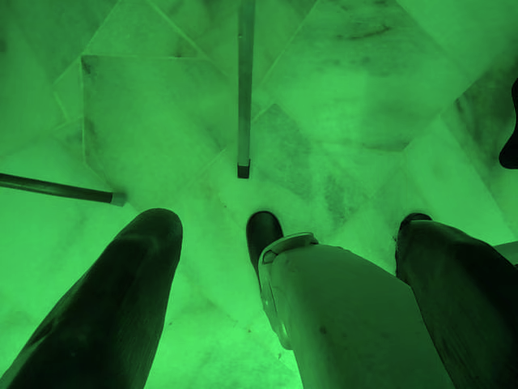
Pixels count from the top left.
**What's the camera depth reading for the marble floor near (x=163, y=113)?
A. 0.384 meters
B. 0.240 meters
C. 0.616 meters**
C

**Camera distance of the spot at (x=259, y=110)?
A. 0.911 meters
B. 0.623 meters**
B

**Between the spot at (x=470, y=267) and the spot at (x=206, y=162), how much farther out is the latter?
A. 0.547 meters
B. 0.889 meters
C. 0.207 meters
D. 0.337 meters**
A

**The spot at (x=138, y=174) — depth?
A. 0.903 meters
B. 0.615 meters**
B

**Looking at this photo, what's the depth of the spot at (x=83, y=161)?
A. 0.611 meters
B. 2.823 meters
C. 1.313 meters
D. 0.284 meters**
A

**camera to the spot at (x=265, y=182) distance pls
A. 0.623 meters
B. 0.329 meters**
A

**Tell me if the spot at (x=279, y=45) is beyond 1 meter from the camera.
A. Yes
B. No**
B

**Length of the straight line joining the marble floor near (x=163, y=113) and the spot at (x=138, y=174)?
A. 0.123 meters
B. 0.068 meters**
A

